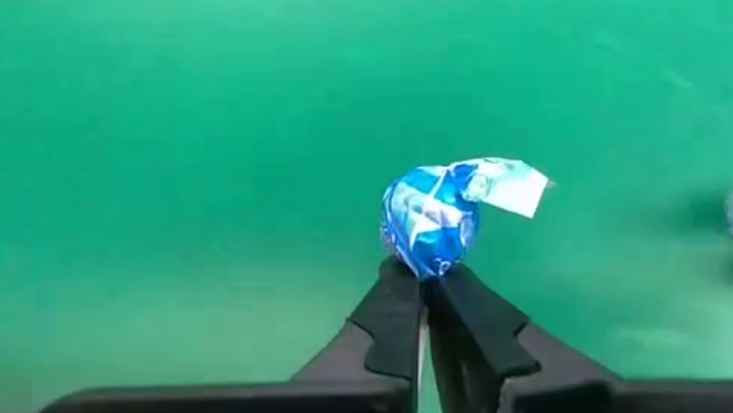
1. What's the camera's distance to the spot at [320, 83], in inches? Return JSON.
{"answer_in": 8.4}
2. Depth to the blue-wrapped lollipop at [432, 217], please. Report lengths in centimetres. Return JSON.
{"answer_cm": 9.8}
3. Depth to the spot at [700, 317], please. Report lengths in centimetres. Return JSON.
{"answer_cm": 16.6}
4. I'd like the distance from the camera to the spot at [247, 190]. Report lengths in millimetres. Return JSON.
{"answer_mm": 218}
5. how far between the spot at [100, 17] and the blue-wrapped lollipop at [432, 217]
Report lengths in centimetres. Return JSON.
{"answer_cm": 23.2}
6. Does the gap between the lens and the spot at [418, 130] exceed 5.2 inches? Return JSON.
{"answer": true}
